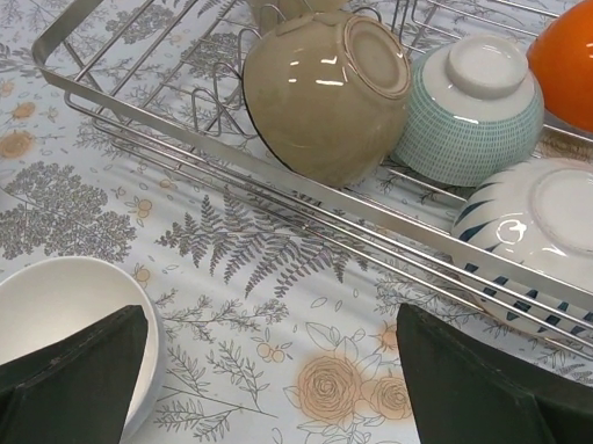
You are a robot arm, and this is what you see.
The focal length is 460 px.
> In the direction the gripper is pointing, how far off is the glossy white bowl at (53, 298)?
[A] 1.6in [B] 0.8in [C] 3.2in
[C] 3.2in
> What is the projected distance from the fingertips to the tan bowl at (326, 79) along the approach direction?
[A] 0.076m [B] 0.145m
[B] 0.145m
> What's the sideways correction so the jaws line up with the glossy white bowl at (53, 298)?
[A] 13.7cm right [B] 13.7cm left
[B] 13.7cm left
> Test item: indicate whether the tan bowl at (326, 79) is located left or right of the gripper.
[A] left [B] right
[B] right
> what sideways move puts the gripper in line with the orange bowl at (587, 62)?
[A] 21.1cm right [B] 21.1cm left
[A] 21.1cm right
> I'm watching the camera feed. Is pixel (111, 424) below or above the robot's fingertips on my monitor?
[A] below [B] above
[A] below
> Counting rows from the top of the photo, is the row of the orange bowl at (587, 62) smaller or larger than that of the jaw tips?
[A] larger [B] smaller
[B] smaller
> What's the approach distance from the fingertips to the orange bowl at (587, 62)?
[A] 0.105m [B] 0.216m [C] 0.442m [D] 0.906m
[B] 0.216m
